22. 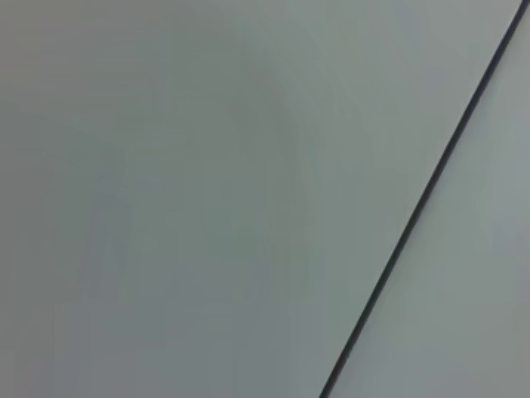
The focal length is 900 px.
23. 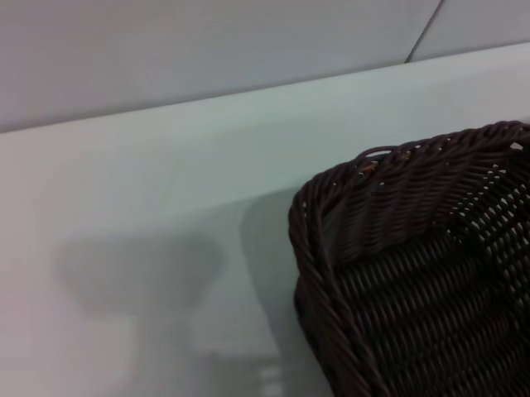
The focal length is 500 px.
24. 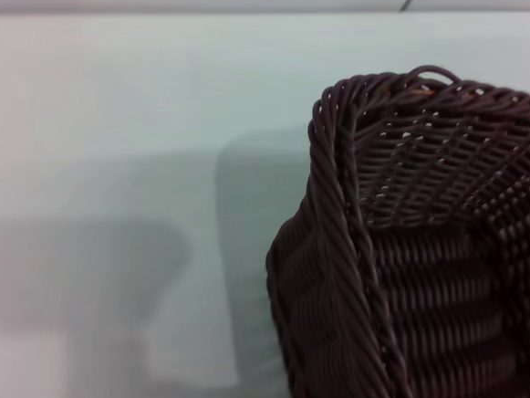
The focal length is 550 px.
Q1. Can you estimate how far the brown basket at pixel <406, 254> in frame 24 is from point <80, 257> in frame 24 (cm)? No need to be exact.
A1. Best guess: 20 cm.

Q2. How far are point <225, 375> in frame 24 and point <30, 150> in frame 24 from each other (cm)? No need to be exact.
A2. Roughly 18 cm.

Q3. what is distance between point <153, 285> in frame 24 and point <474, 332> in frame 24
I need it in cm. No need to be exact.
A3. Around 20 cm.

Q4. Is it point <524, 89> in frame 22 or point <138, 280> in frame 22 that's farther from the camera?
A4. It's point <524, 89> in frame 22.

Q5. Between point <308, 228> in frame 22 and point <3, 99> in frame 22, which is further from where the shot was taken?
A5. That would be point <308, 228> in frame 22.

